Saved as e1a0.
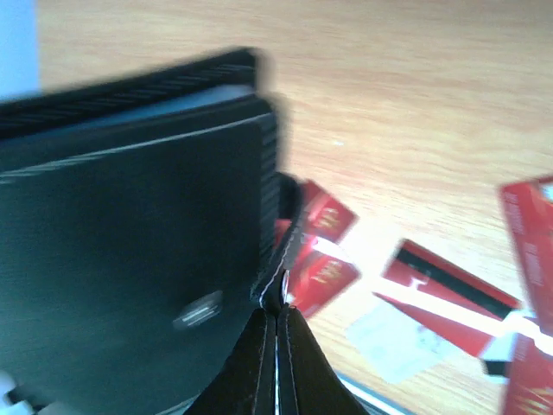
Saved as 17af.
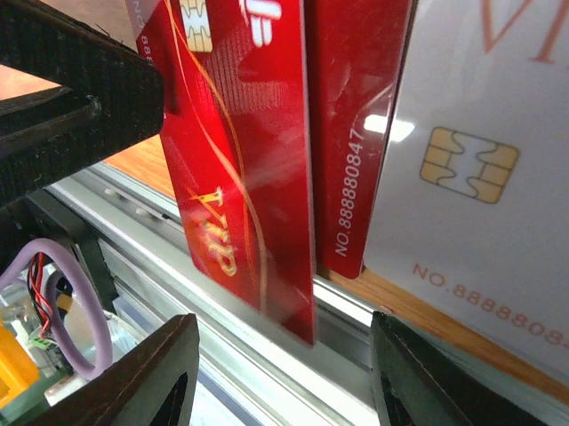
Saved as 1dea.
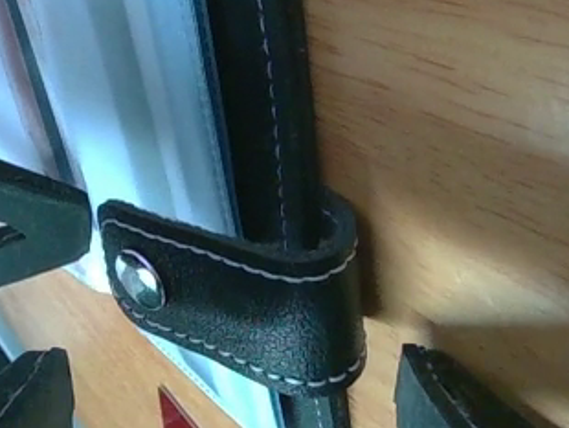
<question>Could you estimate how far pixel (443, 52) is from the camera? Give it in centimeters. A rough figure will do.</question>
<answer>7</answer>
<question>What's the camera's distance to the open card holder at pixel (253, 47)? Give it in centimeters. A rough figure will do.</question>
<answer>9</answer>
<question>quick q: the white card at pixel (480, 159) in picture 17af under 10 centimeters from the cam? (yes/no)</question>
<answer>yes</answer>
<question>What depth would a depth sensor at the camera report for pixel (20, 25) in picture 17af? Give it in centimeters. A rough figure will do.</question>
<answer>6</answer>
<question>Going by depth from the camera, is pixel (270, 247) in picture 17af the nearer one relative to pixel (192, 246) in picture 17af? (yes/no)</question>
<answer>yes</answer>
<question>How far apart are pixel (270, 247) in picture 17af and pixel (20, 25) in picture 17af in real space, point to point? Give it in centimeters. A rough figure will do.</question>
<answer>6</answer>
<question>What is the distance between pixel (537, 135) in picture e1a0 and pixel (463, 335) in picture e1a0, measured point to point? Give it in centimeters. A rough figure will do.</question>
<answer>15</answer>
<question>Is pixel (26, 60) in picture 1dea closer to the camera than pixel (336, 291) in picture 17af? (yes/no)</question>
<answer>no</answer>
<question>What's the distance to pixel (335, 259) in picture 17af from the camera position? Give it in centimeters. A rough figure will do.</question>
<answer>7</answer>
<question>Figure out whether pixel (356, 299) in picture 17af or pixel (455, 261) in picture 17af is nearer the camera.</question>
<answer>pixel (455, 261) in picture 17af</answer>
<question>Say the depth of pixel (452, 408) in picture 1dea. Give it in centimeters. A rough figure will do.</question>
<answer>8</answer>
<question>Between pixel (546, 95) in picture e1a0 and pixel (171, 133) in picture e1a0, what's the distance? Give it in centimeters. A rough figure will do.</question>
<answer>23</answer>
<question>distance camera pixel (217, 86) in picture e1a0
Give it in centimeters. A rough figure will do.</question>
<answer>7</answer>
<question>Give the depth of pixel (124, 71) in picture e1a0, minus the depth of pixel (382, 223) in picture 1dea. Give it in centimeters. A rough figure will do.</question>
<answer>29</answer>
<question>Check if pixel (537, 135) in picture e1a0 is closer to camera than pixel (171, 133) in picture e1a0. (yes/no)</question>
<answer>no</answer>
